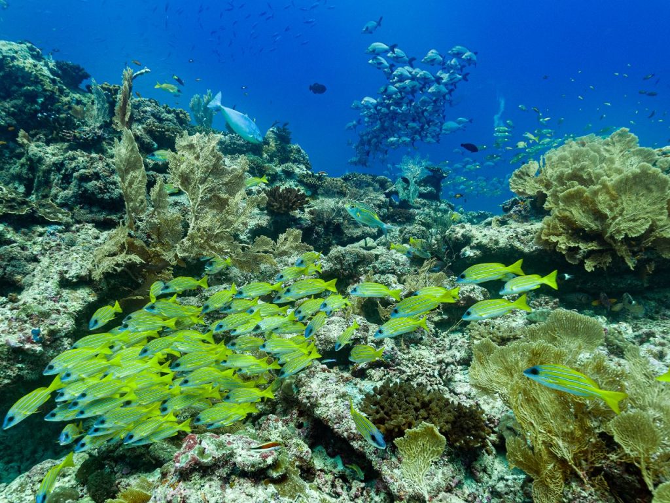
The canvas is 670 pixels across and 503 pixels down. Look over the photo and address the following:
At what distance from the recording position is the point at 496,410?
3.85 meters

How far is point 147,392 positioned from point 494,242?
691 centimetres

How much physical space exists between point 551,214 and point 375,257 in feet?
12.7

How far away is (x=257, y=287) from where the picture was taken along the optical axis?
4512mm

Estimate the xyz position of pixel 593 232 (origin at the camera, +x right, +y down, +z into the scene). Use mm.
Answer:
(4905, -367, 6016)

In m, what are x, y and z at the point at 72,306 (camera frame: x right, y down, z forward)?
(-3.93, 0.82, 4.74)

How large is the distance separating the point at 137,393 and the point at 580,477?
13.0 feet

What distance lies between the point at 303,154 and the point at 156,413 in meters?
13.7

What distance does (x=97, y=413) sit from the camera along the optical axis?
315 centimetres

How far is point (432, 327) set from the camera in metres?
6.19

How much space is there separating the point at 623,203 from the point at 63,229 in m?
10.4

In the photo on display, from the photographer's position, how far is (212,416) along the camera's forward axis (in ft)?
10.2

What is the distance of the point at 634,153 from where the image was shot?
786 centimetres

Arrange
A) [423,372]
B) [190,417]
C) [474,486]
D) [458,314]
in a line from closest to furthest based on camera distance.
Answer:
[474,486] < [190,417] < [423,372] < [458,314]

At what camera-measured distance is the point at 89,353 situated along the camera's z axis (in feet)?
10.9

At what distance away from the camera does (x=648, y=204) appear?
568 cm

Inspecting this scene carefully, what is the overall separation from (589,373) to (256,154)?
1430cm

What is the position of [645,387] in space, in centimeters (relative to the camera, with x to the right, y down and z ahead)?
(260, 114, 265)

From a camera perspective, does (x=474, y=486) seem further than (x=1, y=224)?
No

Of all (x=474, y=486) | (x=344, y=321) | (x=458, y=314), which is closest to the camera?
(x=474, y=486)

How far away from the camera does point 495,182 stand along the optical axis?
112 feet

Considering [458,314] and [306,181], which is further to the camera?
[306,181]

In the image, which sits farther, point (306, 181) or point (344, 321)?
point (306, 181)
